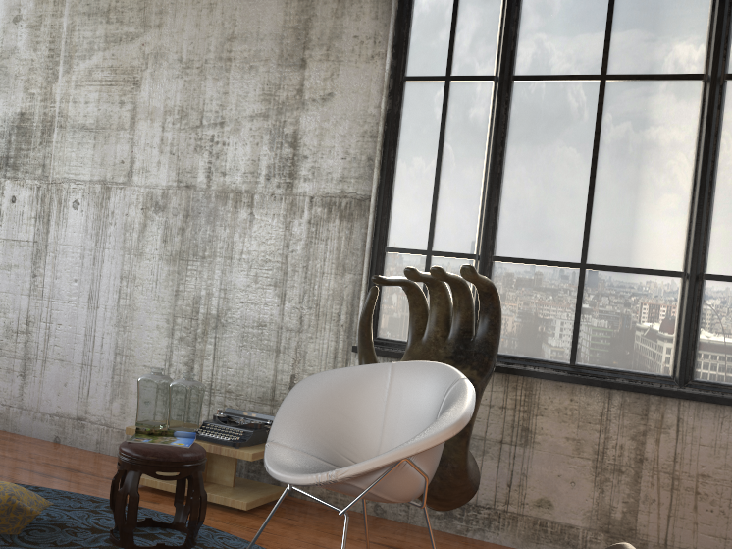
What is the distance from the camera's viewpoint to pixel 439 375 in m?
3.75

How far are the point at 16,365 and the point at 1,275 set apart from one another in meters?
0.69

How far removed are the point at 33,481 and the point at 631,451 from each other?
11.0 ft

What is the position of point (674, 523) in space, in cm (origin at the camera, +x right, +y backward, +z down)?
(156, -446, 126)

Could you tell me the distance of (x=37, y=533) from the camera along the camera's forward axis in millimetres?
4030

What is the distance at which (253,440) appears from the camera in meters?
4.95

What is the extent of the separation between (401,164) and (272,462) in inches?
93.3

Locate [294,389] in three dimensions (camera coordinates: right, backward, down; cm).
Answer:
(-33, -396, 52)

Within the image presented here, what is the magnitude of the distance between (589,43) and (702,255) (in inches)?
51.7

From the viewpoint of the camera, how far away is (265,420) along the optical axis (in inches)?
201

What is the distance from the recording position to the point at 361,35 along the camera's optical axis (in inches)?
209

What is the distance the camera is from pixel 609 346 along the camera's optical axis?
4737mm

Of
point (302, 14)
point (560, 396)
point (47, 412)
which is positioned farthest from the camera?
point (47, 412)

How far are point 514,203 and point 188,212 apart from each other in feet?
7.06

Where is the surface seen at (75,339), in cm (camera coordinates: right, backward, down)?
(-205, -605, 46)

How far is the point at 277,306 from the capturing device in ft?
17.8

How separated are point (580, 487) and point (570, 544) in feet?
1.01

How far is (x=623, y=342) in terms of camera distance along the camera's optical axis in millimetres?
4708

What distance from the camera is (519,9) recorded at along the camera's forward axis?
504 cm

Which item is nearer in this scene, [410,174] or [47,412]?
[410,174]

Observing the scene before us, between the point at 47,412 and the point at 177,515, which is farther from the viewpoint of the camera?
the point at 47,412

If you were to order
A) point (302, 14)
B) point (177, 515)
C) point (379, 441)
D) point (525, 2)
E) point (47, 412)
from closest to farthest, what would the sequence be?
point (379, 441), point (177, 515), point (525, 2), point (302, 14), point (47, 412)

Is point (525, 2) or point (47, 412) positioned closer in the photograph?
point (525, 2)
